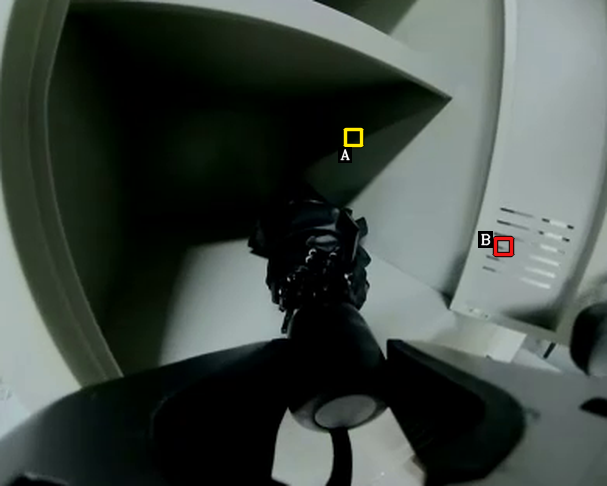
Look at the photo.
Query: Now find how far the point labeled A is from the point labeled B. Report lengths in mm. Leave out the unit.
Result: 233
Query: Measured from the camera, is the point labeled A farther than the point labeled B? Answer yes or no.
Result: yes
